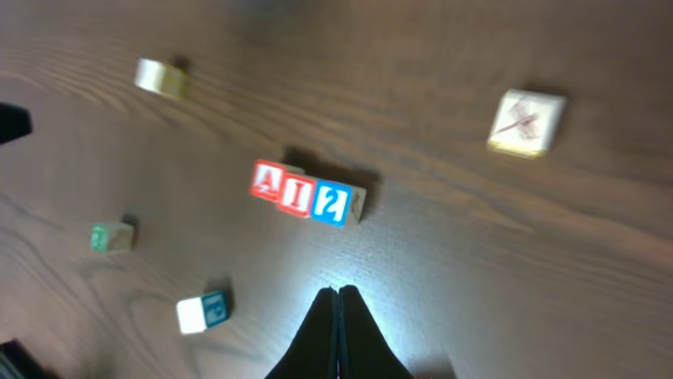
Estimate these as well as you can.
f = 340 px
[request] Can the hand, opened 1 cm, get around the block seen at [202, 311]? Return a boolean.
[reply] false
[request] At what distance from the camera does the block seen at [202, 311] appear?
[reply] Maybe 30.8 cm.
